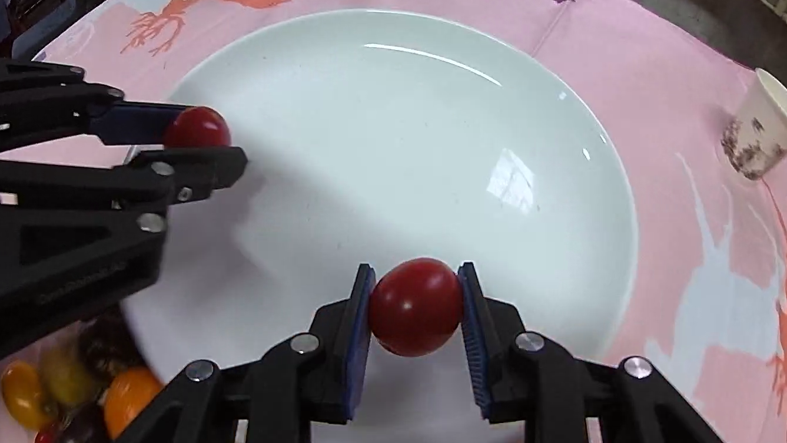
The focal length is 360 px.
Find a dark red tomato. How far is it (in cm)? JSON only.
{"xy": [415, 307], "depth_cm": 9.3}
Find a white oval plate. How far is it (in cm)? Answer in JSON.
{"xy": [395, 137], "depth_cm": 19.9}
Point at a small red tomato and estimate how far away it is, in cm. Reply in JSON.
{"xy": [199, 126], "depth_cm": 12.9}
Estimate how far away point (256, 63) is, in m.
0.206
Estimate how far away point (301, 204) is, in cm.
17.1
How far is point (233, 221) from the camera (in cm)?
16.0
